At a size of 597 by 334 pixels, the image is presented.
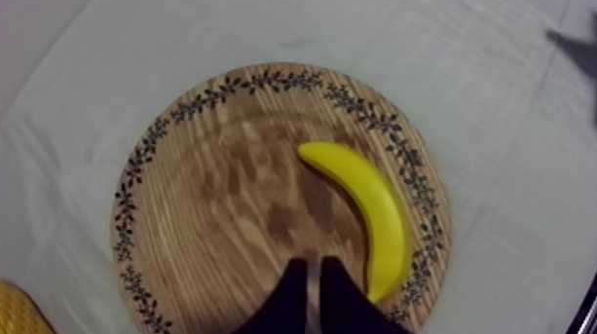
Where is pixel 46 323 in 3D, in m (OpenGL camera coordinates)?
(-0.314, -0.194, -0.359)

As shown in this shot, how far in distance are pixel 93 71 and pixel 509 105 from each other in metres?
0.51

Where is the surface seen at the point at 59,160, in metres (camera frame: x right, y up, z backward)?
(-0.308, 0.009, -0.415)

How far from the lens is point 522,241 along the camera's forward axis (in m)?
0.29

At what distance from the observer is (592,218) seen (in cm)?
28.3

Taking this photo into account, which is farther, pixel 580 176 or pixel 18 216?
pixel 18 216

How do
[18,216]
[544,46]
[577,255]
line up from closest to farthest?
[577,255]
[544,46]
[18,216]

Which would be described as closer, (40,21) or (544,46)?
(544,46)

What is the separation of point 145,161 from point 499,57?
39.6 centimetres

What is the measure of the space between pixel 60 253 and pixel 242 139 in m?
0.27

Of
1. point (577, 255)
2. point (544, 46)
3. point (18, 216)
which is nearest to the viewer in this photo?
point (577, 255)

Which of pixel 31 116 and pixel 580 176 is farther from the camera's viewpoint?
pixel 31 116

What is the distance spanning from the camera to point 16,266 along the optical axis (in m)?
0.39

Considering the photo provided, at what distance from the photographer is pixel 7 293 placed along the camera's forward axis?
0.33 meters

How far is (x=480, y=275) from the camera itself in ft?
0.96

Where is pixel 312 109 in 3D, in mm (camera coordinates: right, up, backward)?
(13, 56, -366)

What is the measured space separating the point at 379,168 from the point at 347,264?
0.09m

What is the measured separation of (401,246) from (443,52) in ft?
0.68

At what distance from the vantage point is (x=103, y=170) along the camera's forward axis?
39.8 centimetres

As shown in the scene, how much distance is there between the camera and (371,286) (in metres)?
0.30

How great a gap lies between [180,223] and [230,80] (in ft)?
0.52

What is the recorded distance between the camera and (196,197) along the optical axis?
366 mm

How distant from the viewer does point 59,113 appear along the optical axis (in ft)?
1.43
